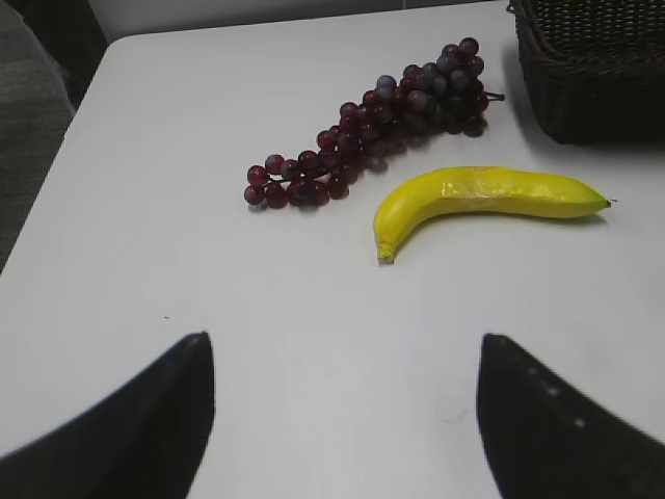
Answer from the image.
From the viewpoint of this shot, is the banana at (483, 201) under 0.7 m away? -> Yes
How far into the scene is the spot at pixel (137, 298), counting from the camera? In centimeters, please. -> 40.4 cm
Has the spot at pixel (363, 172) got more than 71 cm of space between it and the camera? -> No
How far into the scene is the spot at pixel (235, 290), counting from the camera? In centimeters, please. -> 39.9 cm
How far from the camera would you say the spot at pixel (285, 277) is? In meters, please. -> 0.403 m
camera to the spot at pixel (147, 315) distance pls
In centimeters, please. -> 39.3 cm
